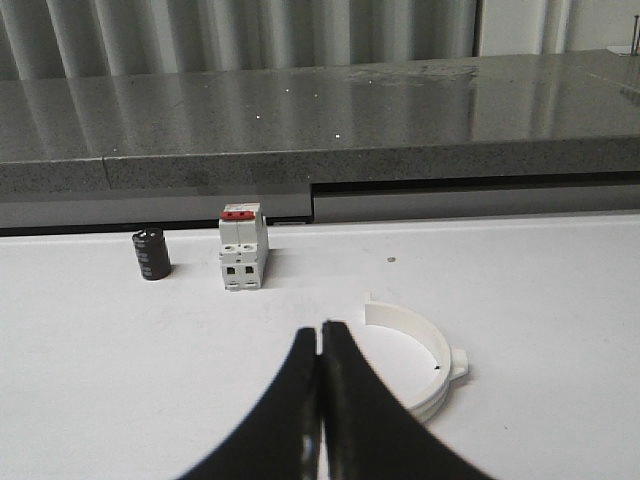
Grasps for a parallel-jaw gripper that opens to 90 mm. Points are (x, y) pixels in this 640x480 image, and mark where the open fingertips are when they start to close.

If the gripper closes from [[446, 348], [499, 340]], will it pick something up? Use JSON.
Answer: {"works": false, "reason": "finger_hits_object"}

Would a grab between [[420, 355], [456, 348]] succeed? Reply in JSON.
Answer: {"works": true}

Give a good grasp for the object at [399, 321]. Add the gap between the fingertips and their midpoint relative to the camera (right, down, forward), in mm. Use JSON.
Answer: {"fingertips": [[404, 353], [463, 340]], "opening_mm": 50, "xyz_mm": [92, 93, 385]}

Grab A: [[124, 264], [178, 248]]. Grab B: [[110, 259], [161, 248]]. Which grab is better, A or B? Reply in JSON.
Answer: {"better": "A", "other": "slips"}

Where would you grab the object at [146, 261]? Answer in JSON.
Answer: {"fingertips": [[128, 266], [179, 254]]}

